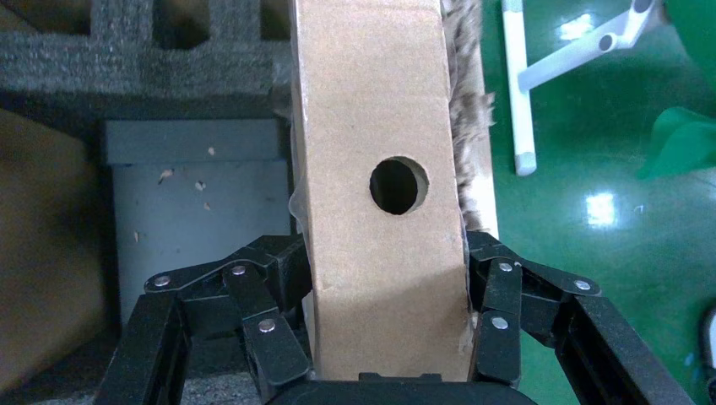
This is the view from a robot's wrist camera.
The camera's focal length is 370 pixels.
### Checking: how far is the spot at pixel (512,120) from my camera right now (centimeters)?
Roughly 108.4 cm from the viewpoint.

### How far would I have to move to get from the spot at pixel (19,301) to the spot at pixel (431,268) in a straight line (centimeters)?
Just about 32.9 cm.

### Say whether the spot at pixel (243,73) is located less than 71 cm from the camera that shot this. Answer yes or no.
yes

